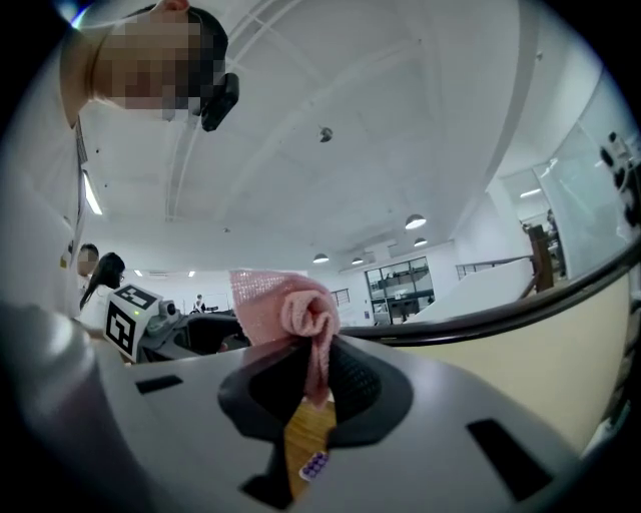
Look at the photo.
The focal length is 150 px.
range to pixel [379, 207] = 410.5cm
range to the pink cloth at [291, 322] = 9.5cm
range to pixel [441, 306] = 140.6cm
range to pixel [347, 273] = 641.0cm
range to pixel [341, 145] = 232.0cm
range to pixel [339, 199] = 370.5cm
